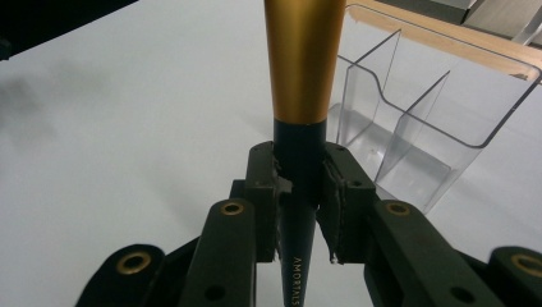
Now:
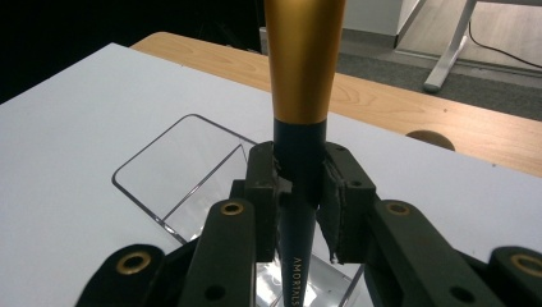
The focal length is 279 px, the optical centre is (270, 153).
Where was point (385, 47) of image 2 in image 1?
[451, 21]
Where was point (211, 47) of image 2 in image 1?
out of view
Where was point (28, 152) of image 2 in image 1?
[152, 48]
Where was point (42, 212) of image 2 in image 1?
[175, 92]
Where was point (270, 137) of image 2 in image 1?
[372, 60]
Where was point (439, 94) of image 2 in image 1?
hidden
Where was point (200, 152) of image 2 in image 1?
[346, 42]
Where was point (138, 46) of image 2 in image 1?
out of view
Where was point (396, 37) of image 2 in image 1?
[467, 12]
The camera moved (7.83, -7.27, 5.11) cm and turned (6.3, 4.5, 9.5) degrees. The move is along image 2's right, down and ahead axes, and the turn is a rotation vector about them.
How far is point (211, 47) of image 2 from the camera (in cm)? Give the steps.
In image 1: out of view, so can't triangulate
Depth by eye: about 48.7 cm
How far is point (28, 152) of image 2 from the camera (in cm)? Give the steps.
In image 1: (152, 48)
Lens distortion: small
With the camera's turn undone = (152, 48) rotated by (-6.3, -4.5, -9.5) degrees = (116, 101)
Parallax in x = 116 - 28 = 88 px
Pixels from centre = 116 - 270 = -154 px
Depth = (focal length * move right - pixels from centre * move ahead) / parallax = (279 * 7.83 - (-154) * 5.11) / 88 = (2184.57 - (-786.94)) / 88 = 2971.51 / 88 = 33.8 cm
